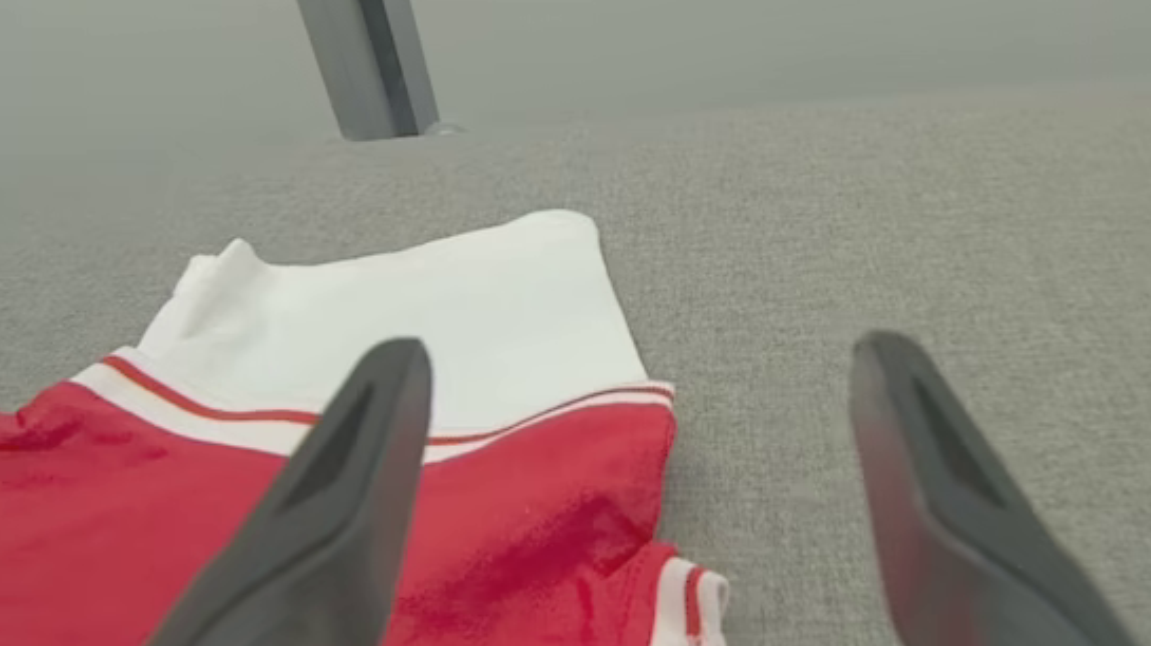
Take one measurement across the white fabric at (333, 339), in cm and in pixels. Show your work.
Actual span ≈ 12.5 cm
Edges: (141, 358), (620, 312)
Span in the image = √((620 - 141)² + (358 - 312)²) = 481 px
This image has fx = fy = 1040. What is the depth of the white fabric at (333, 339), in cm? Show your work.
Distance from the camera = focal length · actual span / span in the image = 1040 · 12.5 / 481 = 27.0 cm
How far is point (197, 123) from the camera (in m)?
0.727
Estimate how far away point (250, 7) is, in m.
0.676
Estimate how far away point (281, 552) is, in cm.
7.8
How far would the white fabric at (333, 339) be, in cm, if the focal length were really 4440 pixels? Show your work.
Distance from the camera = focal length · actual span / span in the image = 4440 · 12.5 / 481 = 115.4 cm
